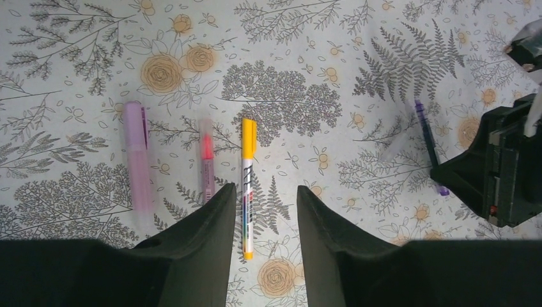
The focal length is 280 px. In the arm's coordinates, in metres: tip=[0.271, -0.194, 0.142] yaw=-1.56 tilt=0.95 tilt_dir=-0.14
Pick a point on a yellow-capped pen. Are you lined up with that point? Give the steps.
Yellow-capped pen: at (247, 185)
Going straight down, the gripper lands at: (244, 183)
Gap right in the image ≈ 0.004 m
Gap up in the image ≈ -0.003 m
Image right, in the arm's axes = (cos(yaw), sin(yaw)) = (cos(-1.56), sin(-1.56)) = (0.011, -1.000)
Image up, in the arm's axes = (-sin(yaw), cos(yaw)) = (1.000, 0.011)
Move = gap right · image right + gap up · image up = 0.004 · (0.011, -1.000) + (-0.003) · (1.000, 0.011) = (-0.003, -0.004) m
New position = tip + move = (0.271, -0.194) + (-0.003, -0.004) = (0.268, -0.198) m
Length of the move = √((-0.003)² + (-0.004)²) = 0.005 m
Lined up (within 0.02 m)? 0.005 < 0.02, so yes
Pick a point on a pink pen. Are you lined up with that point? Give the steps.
Pink pen: at (206, 160)
Going straight down, the gripper lands at: (244, 183)
Gap right in the image ≈ -0.037 m
Gap up in the image ≈ 0.022 m
Image right, in the arm's axes = (cos(yaw), sin(yaw)) = (cos(-1.56), sin(-1.56)) = (0.011, -1.000)
Image up, in the arm's axes = (-sin(yaw), cos(yaw)) = (1.000, 0.011)
Move = gap right · image right + gap up · image up = -0.037 · (0.011, -1.000) + 0.022 · (1.000, 0.011) = (0.022, 0.037) m
New position = tip + move = (0.271, -0.194) + (0.022, 0.037) = (0.293, -0.157) m
Length of the move = √(0.022² + 0.037²) = 0.043 m
Lined up (within 0.02 m)? 0.043 ≥ 0.02, so no
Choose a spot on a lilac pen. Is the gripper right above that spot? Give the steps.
Lilac pen: at (136, 157)
Going straight down, the gripper lands at: (244, 183)
Gap right in the image ≈ -0.098 m
Gap up in the image ≈ 0.023 m
Image right, in the arm's axes = (cos(yaw), sin(yaw)) = (cos(-1.56), sin(-1.56)) = (0.011, -1.000)
Image up, in the arm's axes = (-sin(yaw), cos(yaw)) = (1.000, 0.011)
Move = gap right · image right + gap up · image up = -0.098 · (0.011, -1.000) + 0.023 · (1.000, 0.011) = (0.022, 0.098) m
New position = tip + move = (0.271, -0.194) + (0.022, 0.098) = (0.293, -0.096) m
Length of the move = √(0.022² + 0.098²) = 0.100 m
Lined up (within 0.02 m)? 0.100 ≥ 0.02, so no
